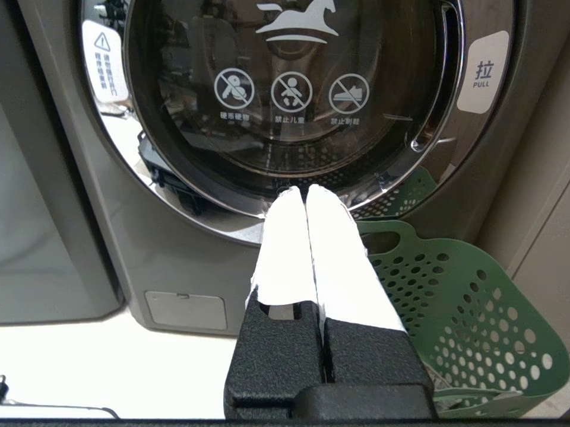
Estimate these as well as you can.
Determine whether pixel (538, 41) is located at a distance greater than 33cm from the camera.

yep

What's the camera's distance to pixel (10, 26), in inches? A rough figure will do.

19in

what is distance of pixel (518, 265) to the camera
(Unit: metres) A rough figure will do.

0.69m

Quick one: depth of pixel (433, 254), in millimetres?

671mm

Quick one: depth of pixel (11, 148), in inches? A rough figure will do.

23in

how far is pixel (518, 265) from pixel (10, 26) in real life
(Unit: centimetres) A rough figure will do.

87cm

